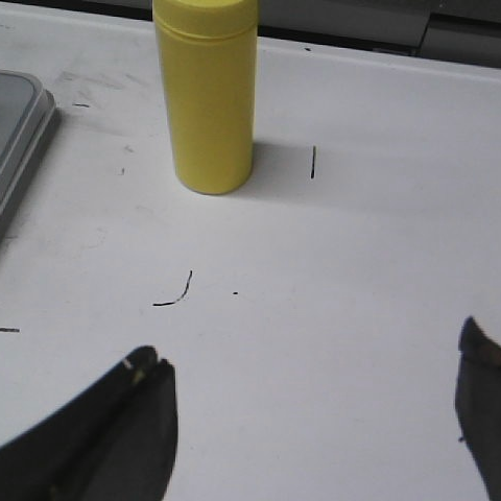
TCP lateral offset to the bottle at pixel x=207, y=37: left by 59 mm
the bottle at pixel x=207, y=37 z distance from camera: 294 mm
